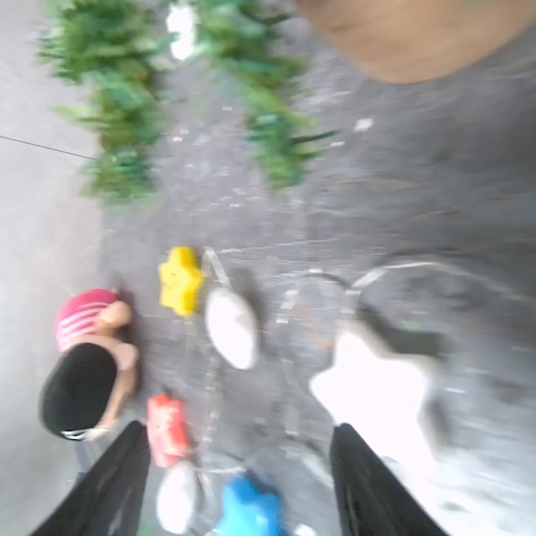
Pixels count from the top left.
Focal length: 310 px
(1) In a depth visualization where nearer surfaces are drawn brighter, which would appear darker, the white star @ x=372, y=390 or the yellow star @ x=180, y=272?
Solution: the yellow star
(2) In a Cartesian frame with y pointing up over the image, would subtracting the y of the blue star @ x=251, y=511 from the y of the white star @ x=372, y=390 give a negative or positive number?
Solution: positive
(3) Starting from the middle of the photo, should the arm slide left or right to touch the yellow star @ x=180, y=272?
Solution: left
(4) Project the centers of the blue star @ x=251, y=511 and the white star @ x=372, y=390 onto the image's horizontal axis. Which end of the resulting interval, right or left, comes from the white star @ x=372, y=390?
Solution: right
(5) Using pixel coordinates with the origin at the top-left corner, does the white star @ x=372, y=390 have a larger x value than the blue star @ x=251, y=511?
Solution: yes
